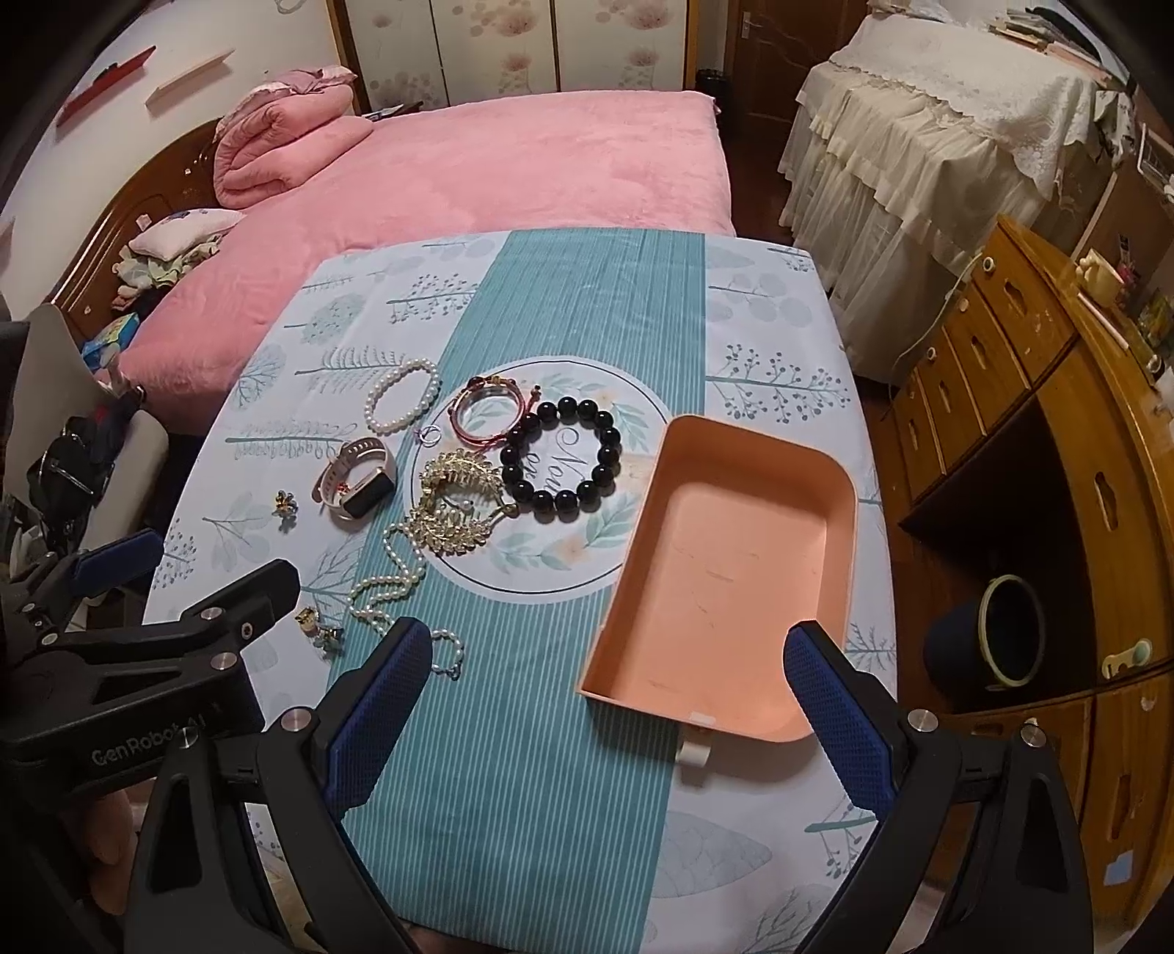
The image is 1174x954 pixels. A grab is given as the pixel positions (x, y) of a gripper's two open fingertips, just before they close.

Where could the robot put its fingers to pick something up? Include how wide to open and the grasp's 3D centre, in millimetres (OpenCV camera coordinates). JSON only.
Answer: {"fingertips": [[324, 520], [400, 440]], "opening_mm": 89, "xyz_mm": [-192, -20, 315]}

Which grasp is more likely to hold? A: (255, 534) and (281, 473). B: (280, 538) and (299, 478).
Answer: B

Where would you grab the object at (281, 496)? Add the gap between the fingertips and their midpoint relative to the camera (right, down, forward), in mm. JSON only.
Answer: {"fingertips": [[280, 529], [293, 487]], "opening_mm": 39, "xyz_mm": [-269, 2, 309]}

